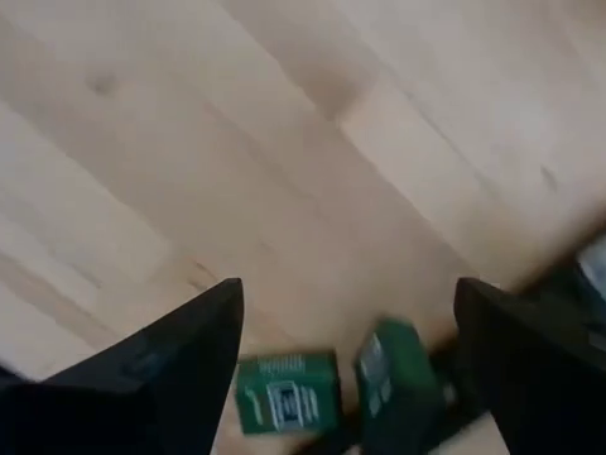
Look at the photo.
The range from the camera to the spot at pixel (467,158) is 0.291 meters.
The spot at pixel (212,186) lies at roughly 0.303 meters from the camera.
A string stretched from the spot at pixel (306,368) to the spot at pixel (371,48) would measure 0.239 meters.
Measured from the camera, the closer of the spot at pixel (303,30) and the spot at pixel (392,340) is the spot at pixel (303,30).
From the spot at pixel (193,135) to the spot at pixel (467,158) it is 0.196 meters.
